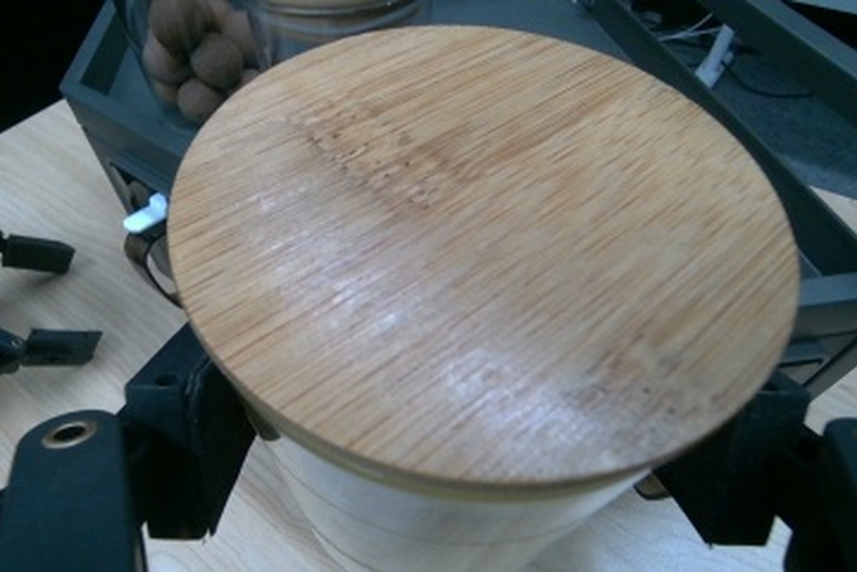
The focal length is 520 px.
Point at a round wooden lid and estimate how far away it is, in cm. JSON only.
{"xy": [482, 246], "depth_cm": 6.2}
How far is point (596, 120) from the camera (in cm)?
7.6
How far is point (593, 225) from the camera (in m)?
0.065
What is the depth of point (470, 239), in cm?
6.3
